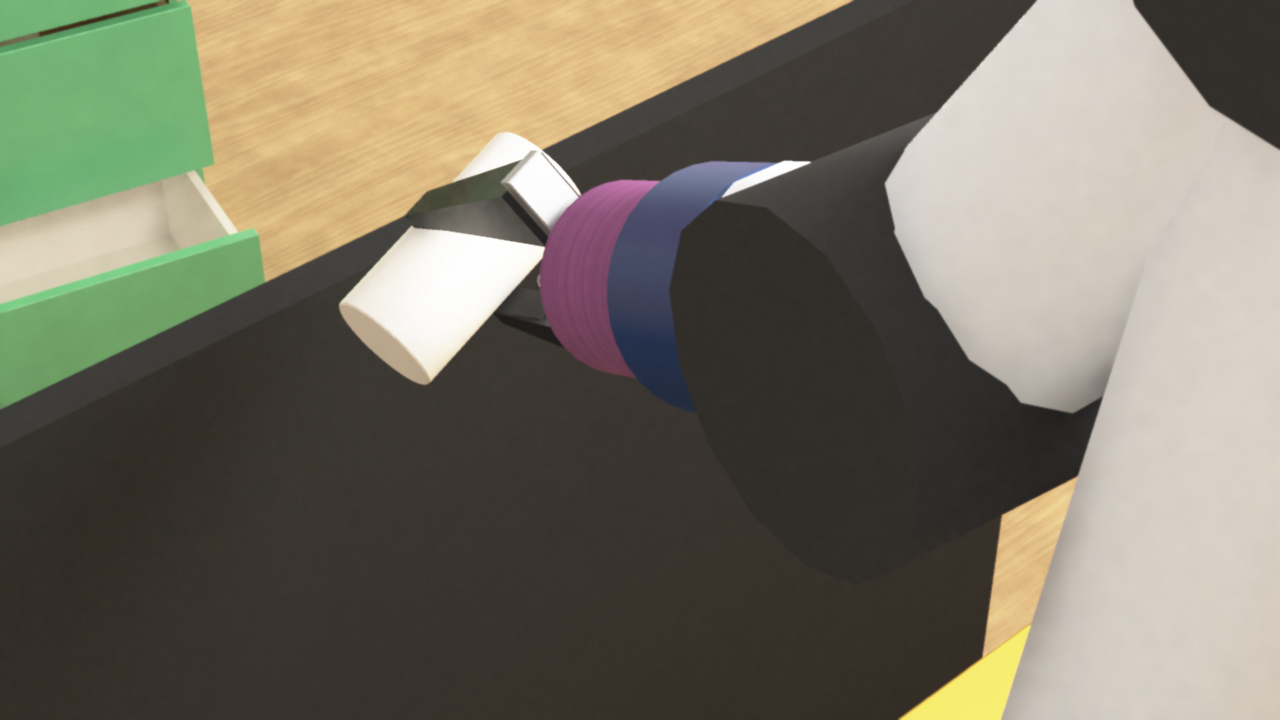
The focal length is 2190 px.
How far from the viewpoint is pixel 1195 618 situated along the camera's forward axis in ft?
1.429

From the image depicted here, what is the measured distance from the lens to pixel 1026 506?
80.71 inches

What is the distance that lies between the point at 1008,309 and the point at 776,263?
5.8cm

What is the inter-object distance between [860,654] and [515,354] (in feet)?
1.519

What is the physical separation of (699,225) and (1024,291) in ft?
0.304

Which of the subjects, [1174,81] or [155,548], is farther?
[155,548]

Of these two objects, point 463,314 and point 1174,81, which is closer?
point 1174,81

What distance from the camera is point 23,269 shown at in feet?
6.667

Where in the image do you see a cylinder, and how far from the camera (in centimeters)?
(439, 284), 74.1 centimeters

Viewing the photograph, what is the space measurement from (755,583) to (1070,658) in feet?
2.577

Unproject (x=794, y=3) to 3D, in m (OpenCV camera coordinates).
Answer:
(0.196, -0.451, 2.777)

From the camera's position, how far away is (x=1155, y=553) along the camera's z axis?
0.432 m

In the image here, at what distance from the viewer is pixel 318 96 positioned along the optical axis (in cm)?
261.0

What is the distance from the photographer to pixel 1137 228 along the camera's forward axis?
0.409m

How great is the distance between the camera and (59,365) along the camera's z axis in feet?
5.909

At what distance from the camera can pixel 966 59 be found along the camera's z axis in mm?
1144

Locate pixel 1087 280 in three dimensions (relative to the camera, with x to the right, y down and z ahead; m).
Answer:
(0.087, -0.016, 0.428)

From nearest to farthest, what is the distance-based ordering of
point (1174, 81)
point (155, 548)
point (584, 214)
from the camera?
point (1174, 81) < point (584, 214) < point (155, 548)
